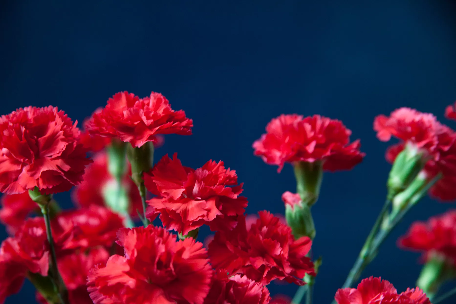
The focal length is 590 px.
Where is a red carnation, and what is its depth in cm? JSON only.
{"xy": [308, 143], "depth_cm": 35.7}
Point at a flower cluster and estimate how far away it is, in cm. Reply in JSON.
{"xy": [262, 251], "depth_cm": 31.0}
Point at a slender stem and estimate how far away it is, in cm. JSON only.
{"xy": [365, 249], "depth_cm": 38.4}
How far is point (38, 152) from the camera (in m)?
0.308
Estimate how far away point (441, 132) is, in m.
0.375
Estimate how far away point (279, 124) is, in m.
0.366
